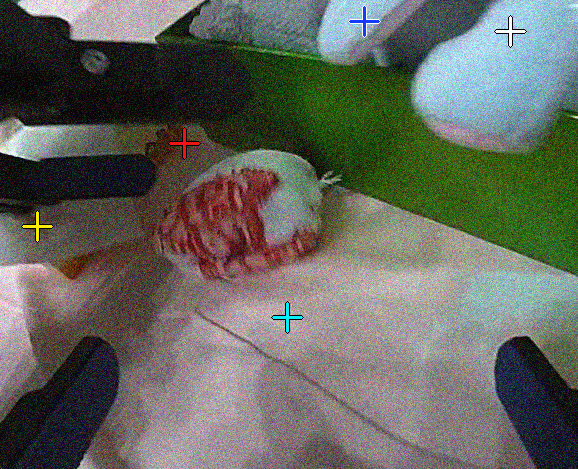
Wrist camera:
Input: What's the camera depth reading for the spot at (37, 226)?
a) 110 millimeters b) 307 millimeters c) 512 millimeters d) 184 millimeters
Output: d
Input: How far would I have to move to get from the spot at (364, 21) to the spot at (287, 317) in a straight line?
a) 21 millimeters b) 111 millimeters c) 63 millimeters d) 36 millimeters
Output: b
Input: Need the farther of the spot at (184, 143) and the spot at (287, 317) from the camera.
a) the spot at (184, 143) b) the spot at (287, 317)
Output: a
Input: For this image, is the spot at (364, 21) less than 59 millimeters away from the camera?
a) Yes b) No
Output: b
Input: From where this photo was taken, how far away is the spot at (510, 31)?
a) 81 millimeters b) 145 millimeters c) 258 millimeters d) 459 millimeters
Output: a
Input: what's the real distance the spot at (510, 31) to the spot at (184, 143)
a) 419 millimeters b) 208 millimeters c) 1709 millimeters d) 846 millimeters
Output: b
